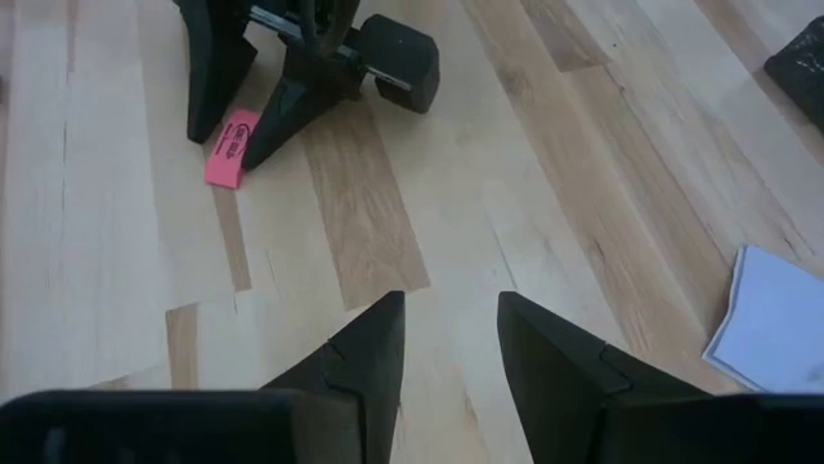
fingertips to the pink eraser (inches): 7.2
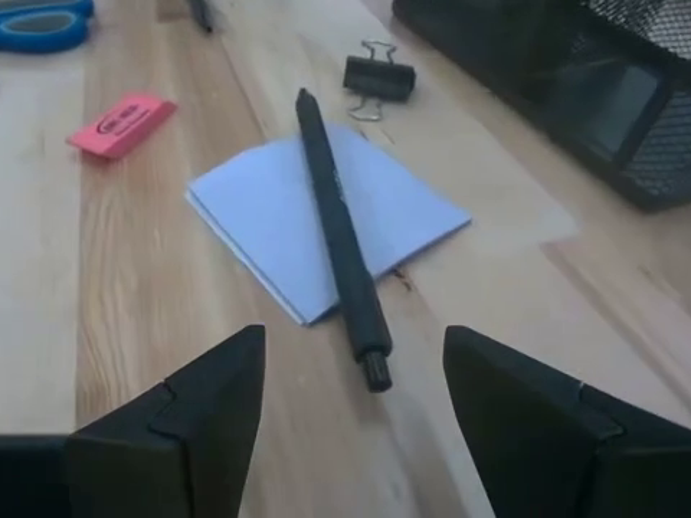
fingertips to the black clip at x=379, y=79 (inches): 6.1
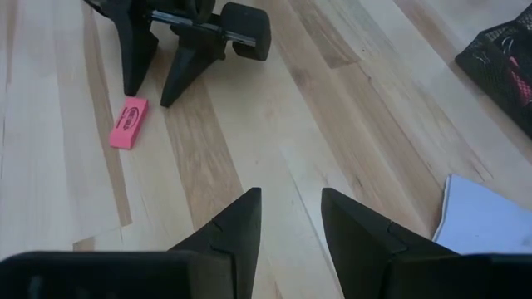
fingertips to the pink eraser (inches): 7.4
